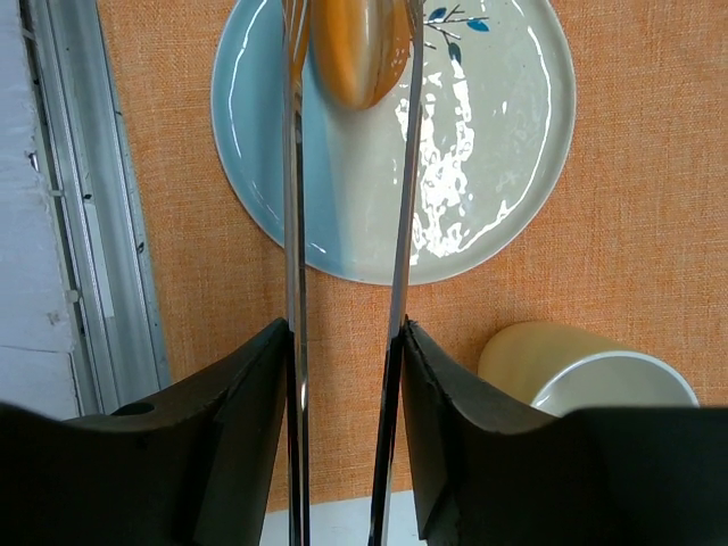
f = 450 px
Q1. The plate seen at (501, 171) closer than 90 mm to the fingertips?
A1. No

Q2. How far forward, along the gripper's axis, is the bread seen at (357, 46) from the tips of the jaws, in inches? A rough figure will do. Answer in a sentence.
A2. The approach depth from the fingertips to the bread seen at (357, 46) is about 5 in.

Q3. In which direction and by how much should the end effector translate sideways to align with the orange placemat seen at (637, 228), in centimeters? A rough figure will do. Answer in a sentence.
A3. With respect to the gripper tips, the lateral displacement of the orange placemat seen at (637, 228) is 18 cm right.

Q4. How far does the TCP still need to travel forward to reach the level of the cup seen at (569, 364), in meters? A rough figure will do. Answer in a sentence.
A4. The forward distance from the fingertips along the gripper's pointing direction to the cup seen at (569, 364) is 0.01 m.

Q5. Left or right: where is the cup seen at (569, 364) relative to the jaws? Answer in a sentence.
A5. In the photo, the cup seen at (569, 364) is found to the right of the gripper.

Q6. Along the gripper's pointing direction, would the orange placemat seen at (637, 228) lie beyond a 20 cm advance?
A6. No

